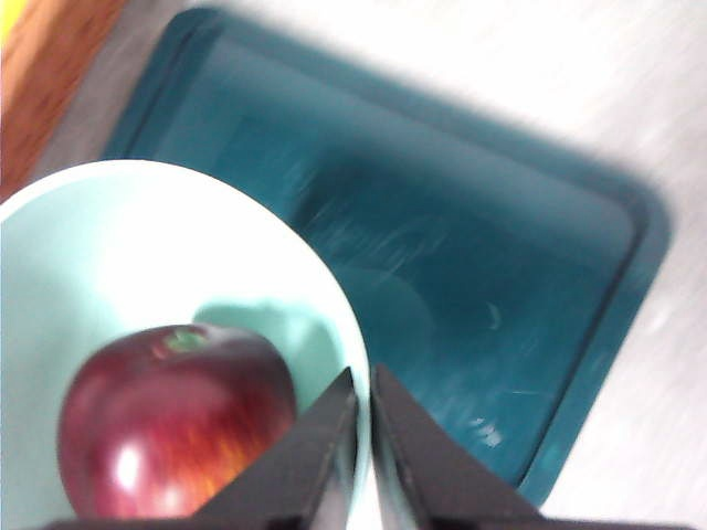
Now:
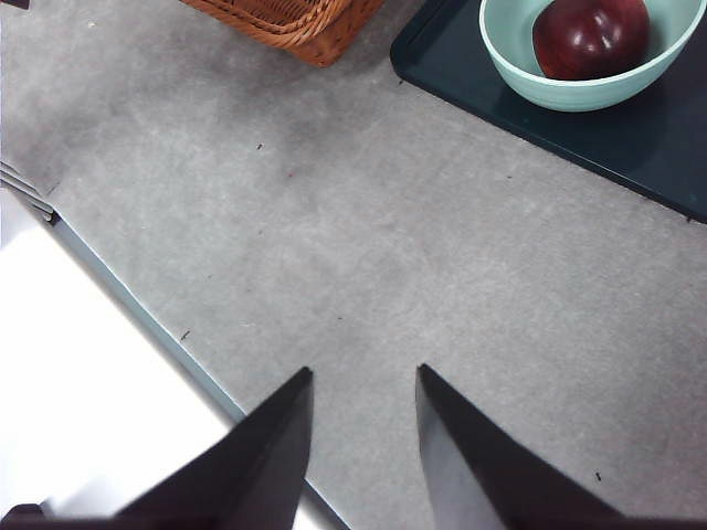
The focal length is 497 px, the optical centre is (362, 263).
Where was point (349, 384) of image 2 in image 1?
out of view
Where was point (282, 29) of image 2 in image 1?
out of view
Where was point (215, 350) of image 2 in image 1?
out of view
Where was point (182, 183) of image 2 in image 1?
out of view
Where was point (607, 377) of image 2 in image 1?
out of view
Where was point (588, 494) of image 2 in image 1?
on the gripper
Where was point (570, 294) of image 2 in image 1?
out of view
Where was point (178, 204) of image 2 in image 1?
out of view
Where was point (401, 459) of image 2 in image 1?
out of view
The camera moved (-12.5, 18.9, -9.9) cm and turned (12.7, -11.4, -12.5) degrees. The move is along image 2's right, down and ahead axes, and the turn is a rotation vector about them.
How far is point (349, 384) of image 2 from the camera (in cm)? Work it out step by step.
Match in image 1: out of view, so can't triangulate
Estimated depth ≈ 30.6 cm
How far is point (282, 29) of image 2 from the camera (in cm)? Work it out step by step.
Match in image 1: out of view, so can't triangulate
Estimated depth ≈ 34.4 cm
